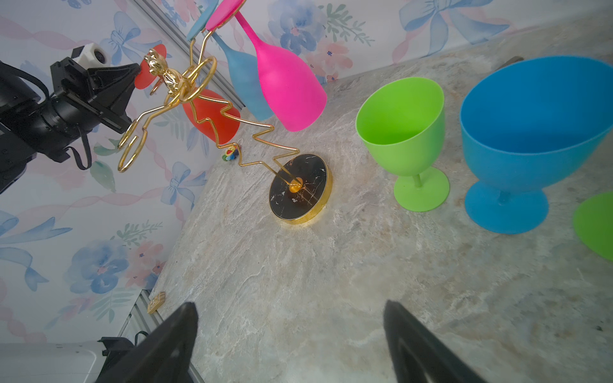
the green cup located at (x=401, y=115) - width = 7.6 centimeters
